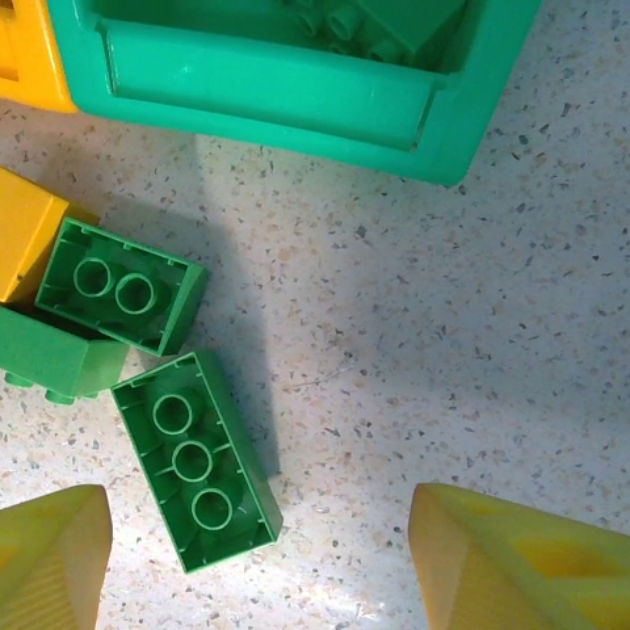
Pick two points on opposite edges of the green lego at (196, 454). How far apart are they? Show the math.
True size ≈ 6.5 cm
Endpoints: (161, 366), (237, 553)
Size in pixels = √((237 − 161)² + (553 − 366)²) = 202 px
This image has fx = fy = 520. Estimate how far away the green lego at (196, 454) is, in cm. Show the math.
Distance from the camera = focal length × true size ÷ size in pixels = 520 × 6.5 ÷ 202 = 16.7 cm
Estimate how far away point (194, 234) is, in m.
0.186
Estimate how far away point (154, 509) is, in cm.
18.6
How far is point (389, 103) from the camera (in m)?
0.134
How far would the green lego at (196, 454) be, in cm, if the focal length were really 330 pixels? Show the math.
Distance from the camera = focal length × true size ÷ size in pixels = 330 × 6.5 ÷ 202 = 10.6 cm
